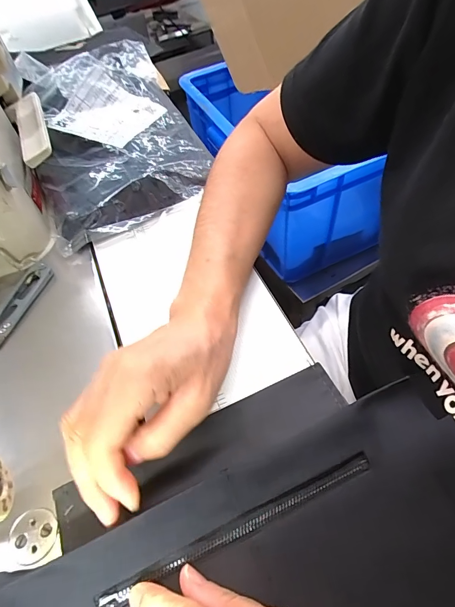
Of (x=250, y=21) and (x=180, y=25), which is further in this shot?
(x=180, y=25)

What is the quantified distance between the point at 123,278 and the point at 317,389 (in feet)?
0.70

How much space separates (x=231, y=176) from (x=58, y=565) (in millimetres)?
276

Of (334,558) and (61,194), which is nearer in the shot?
(334,558)

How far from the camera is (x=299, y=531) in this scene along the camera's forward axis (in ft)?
0.64

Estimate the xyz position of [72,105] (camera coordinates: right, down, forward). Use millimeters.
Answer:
(-162, -206, 379)

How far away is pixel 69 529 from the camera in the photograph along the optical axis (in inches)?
7.97

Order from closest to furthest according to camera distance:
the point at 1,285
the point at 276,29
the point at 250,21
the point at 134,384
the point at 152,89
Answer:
the point at 134,384
the point at 1,285
the point at 152,89
the point at 250,21
the point at 276,29

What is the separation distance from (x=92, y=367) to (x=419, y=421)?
12.83 inches

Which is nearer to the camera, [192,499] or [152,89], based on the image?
[192,499]

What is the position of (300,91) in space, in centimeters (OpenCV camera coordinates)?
(5.6, -16.3, 28.0)

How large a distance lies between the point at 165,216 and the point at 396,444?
266 millimetres

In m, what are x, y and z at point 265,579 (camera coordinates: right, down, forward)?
(0.019, 0.140, 0.185)

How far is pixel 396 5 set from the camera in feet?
0.70

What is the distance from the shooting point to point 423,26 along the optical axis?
201 mm

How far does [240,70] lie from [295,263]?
508mm

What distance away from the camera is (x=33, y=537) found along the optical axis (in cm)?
20.5

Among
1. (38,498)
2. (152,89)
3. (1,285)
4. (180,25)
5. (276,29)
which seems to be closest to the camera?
(38,498)

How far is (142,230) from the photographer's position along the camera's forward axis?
34.1cm

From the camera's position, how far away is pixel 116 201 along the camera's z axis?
1.074 feet

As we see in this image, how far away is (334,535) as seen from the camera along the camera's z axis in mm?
195

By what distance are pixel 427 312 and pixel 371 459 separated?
93 mm

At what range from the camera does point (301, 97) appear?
279 millimetres
